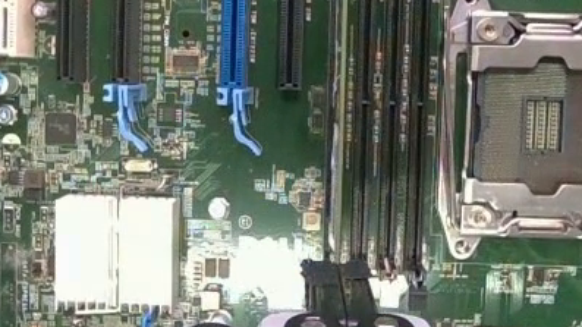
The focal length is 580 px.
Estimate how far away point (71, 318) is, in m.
0.224
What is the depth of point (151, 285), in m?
0.213
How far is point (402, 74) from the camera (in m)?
0.217
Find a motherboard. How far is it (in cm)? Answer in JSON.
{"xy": [411, 9], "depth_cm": 21.6}
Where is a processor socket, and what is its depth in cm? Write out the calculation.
Location: (544, 141)
Opposite edges: (545, 236), (552, 13)
Apparent size = √((552 - 545)² + (236 - 13)²) = 223 px
True size ≈ 8.3 cm
Depth = focal length × true size / apparent size = 580 × 8.3 / 223 = 21.6 cm
